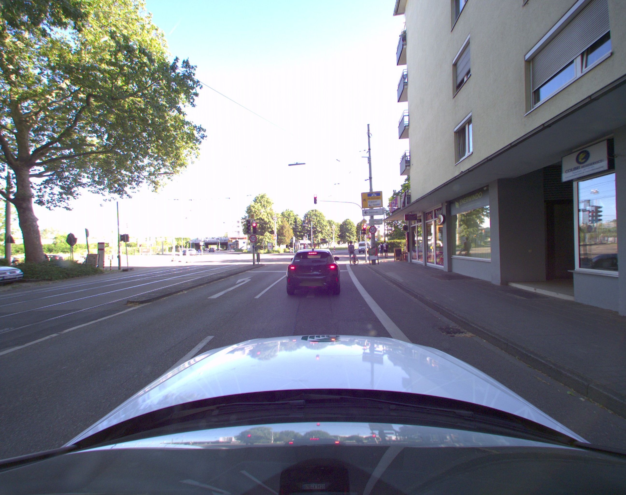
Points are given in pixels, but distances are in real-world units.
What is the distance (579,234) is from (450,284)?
327cm

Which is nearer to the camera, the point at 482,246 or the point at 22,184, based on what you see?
the point at 482,246

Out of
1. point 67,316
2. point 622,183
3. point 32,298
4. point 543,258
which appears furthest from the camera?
point 32,298

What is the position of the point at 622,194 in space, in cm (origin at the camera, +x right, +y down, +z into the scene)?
(512, -85, 393)

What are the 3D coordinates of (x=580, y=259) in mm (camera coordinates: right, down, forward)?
(5758, 300, 5123)

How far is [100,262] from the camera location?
18.7 m

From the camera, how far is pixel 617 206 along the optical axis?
4.02 metres

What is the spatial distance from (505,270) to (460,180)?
9.83ft

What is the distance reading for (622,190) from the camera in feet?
12.9

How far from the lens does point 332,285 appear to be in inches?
276

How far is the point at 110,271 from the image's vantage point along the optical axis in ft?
58.7

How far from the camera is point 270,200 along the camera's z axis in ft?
199

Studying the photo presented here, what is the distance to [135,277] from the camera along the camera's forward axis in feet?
42.1

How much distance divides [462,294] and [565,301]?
188 cm

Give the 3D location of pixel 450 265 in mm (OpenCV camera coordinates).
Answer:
(5999, 866, 10536)

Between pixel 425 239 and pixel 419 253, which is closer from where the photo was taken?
pixel 425 239

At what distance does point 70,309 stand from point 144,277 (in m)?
7.76

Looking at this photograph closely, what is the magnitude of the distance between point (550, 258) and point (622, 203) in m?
3.92

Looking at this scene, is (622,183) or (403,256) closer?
(622,183)

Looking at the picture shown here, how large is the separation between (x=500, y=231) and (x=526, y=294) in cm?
206

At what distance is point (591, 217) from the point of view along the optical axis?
4.62m

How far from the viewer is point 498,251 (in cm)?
711

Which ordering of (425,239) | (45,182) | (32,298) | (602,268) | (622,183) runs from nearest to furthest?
(622,183) → (602,268) → (32,298) → (425,239) → (45,182)
